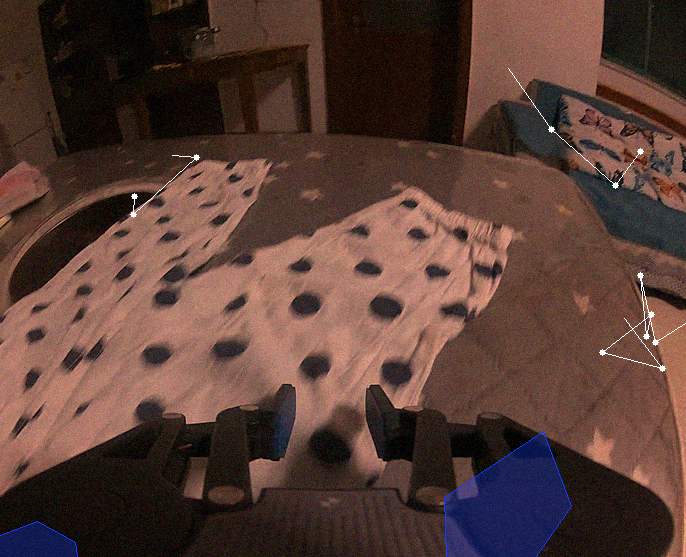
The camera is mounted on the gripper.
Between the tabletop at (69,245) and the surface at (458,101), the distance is 80.0 inches.
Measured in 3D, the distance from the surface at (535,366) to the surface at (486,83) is 79.4 inches.
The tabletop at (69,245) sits 13.4 inches from the camera.
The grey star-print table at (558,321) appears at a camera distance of 9.1 inches.
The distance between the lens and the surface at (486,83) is 66.0 inches.
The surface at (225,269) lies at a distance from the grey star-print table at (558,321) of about 10.4 inches.
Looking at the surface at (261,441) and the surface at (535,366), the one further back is the surface at (535,366).
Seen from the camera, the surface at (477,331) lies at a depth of 8.8 inches.
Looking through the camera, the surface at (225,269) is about 10.8 inches away.
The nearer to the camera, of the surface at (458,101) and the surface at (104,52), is the surface at (458,101).
